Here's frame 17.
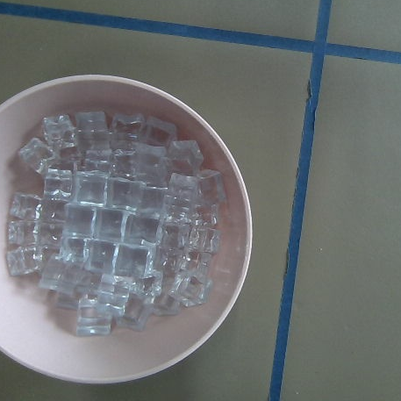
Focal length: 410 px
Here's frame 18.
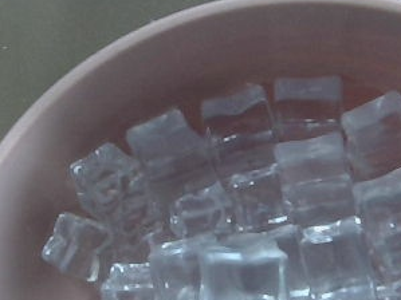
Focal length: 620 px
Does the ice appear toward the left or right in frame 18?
left

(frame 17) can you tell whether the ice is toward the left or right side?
left

